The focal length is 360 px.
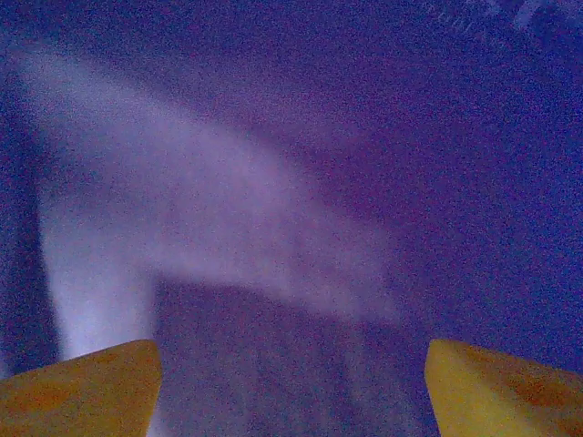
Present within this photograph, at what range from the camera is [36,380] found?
7.0 centimetres

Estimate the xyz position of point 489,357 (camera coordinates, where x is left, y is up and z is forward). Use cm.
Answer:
(-4.4, -3.0, 7.9)

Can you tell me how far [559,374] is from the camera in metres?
0.071

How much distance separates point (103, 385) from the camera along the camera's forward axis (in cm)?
6.8

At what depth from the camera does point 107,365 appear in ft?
0.248

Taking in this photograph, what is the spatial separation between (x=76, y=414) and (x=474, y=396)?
74 mm

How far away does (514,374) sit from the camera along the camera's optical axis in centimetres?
7.1

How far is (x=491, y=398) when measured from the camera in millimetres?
66

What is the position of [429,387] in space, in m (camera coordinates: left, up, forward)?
(-0.036, -0.043, 0.093)

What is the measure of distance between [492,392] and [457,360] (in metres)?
0.013

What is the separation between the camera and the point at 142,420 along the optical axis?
0.275 ft

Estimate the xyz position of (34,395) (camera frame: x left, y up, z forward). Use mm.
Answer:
(50, -34, 69)

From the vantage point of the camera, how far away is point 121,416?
0.074 m

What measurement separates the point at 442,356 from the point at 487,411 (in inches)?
0.73

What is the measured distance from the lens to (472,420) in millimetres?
72
